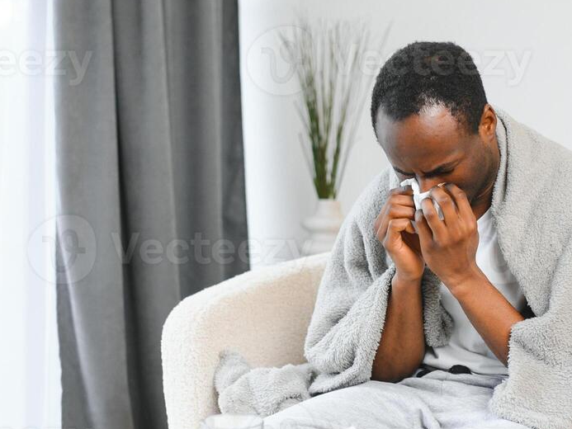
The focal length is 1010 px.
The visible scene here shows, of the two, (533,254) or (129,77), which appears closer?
(533,254)

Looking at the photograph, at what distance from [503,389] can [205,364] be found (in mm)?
531

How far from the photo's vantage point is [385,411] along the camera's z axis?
1611mm

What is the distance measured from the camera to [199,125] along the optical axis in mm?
2980

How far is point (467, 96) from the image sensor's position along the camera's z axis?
5.12 feet

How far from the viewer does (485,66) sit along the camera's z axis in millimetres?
2844

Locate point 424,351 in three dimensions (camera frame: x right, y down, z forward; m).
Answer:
(0.25, 0.24, 1.77)

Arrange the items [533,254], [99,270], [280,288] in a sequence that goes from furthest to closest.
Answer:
[99,270] → [280,288] → [533,254]

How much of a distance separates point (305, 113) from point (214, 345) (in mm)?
1504

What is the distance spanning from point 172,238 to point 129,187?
18 cm

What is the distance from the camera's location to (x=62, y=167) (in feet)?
8.49

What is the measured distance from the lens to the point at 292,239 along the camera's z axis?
3.25 meters

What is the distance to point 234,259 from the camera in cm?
311

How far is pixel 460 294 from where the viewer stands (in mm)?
1578

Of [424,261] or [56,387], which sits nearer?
[424,261]

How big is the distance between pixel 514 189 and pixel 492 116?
124mm

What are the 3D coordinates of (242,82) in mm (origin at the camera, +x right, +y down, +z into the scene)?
(-138, -418, 3256)

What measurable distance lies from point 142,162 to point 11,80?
1.29ft

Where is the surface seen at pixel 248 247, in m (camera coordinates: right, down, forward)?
(-0.12, 0.11, 3.17)

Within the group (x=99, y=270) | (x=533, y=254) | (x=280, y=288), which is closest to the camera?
(x=533, y=254)

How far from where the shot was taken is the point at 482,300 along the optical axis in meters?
1.57

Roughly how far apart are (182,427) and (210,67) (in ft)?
4.81

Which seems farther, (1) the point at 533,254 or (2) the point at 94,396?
(2) the point at 94,396
